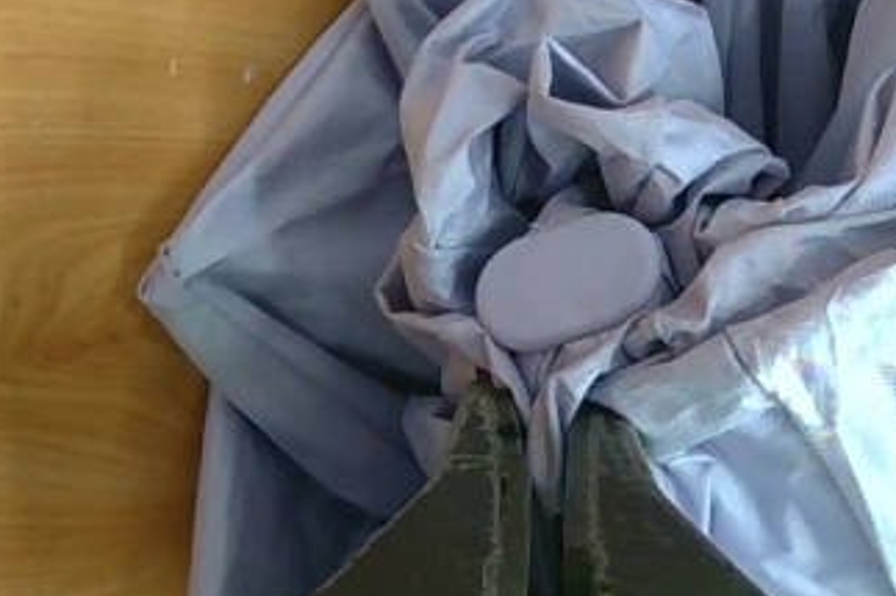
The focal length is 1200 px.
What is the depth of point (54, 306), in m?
0.15
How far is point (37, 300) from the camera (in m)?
0.15
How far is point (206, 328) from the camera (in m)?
0.16
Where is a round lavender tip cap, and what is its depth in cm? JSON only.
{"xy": [572, 278], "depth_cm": 14.1}
